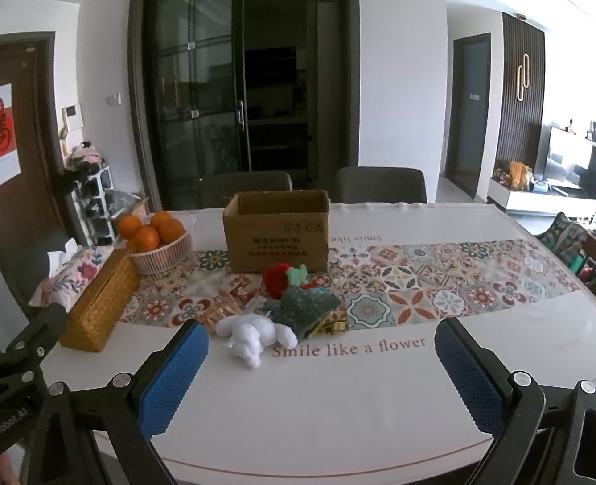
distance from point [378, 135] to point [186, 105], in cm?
133.4 centimetres
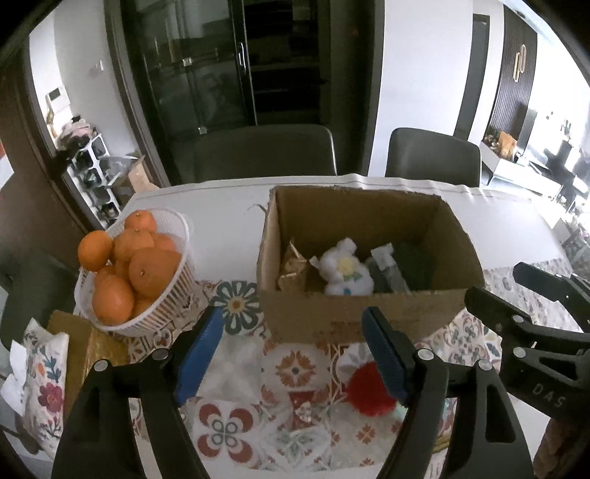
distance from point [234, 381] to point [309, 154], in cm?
50.1 centimetres
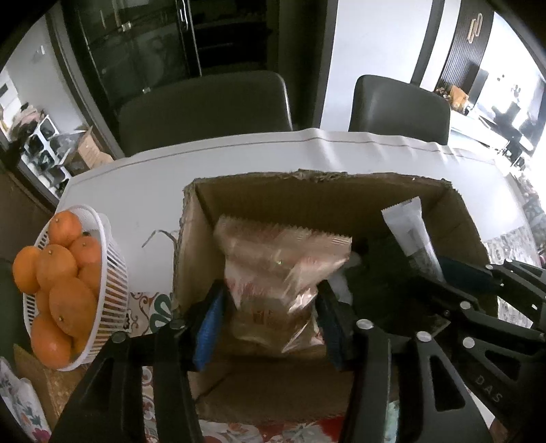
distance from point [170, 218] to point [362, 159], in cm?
35.3 centimetres
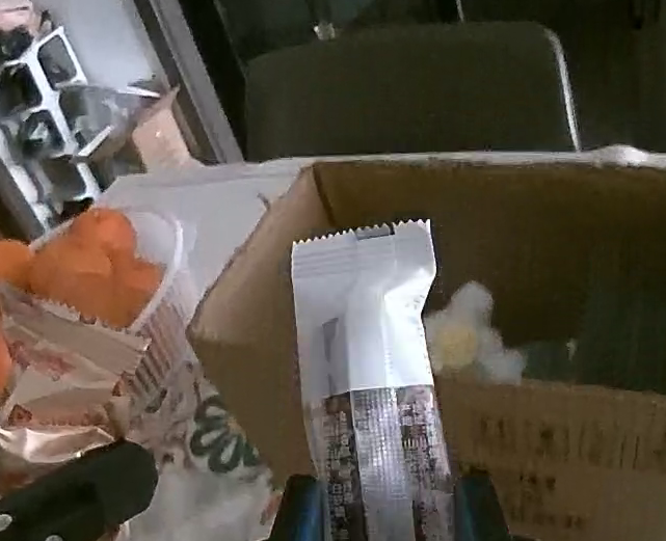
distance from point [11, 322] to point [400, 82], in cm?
56.0 centimetres
